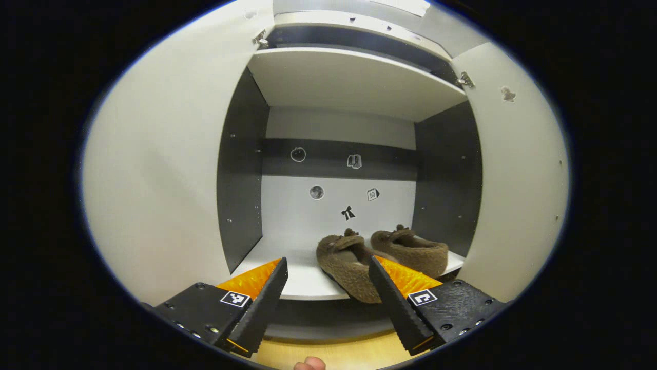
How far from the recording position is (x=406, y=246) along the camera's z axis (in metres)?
0.239

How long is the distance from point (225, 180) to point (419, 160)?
1.688ft

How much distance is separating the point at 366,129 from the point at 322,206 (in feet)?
0.925

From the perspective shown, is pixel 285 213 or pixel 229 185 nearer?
pixel 229 185

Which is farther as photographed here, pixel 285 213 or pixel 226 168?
pixel 285 213

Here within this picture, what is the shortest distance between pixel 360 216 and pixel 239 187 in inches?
13.20

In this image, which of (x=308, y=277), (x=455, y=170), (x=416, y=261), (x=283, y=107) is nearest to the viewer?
(x=416, y=261)

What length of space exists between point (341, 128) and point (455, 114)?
1.043 ft

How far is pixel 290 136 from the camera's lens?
0.419 meters

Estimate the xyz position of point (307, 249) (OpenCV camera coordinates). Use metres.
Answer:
(-0.051, 0.178, 0.385)

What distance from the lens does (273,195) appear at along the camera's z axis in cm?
43.0

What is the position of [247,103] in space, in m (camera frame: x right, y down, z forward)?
(-0.149, -0.177, 0.242)

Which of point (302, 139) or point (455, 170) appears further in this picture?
point (302, 139)

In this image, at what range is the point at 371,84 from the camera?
0.276 meters

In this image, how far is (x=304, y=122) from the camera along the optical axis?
0.419m

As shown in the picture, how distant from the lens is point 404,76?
0.225m

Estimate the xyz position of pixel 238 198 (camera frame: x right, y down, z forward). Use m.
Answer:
(-0.159, 0.022, 0.262)

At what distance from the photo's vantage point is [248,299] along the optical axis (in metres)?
0.065

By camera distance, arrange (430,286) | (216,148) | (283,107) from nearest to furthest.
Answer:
(430,286) → (216,148) → (283,107)

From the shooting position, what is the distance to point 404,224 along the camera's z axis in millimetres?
486

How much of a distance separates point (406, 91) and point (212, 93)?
1.206 ft

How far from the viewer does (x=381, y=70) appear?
0.728ft

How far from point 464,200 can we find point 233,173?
46.0 cm
